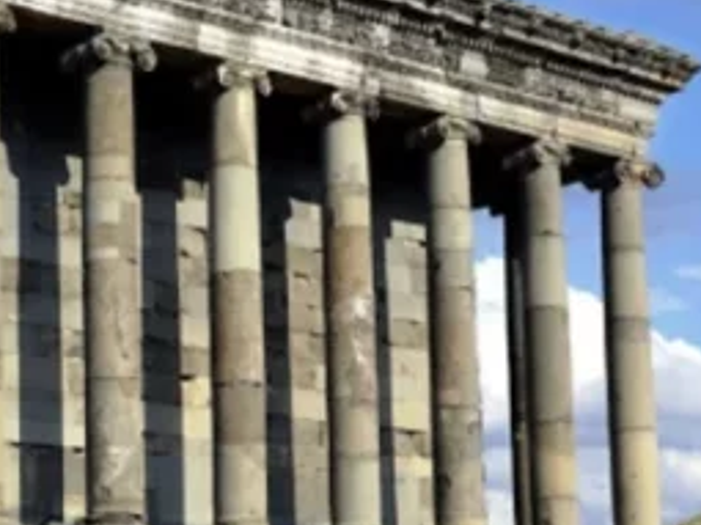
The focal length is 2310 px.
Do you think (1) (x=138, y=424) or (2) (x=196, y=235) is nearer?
(1) (x=138, y=424)

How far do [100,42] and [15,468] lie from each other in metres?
4.98

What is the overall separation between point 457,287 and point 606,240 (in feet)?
12.5

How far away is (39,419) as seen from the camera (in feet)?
87.4

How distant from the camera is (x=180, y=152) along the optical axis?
2941 cm

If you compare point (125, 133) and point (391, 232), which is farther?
point (391, 232)

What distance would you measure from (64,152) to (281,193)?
13.0ft

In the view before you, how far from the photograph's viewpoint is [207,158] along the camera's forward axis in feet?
95.6

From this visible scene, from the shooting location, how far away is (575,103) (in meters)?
32.4

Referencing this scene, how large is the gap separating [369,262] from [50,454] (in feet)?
15.2

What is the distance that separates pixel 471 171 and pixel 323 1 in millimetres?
5669

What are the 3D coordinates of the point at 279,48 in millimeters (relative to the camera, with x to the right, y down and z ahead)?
(-848, -2547, 27537)

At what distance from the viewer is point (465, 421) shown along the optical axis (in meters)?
29.8

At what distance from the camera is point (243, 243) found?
26348mm

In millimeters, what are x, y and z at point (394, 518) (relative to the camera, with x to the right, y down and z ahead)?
(560, 3355, 30740)

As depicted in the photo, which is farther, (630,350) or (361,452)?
(630,350)

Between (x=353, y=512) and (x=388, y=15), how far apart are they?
6.33 metres

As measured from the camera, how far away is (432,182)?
30207mm

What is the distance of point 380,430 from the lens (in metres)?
30.8

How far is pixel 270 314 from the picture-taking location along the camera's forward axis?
2993 centimetres

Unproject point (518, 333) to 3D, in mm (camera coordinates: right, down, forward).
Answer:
(2330, 1001, 33094)
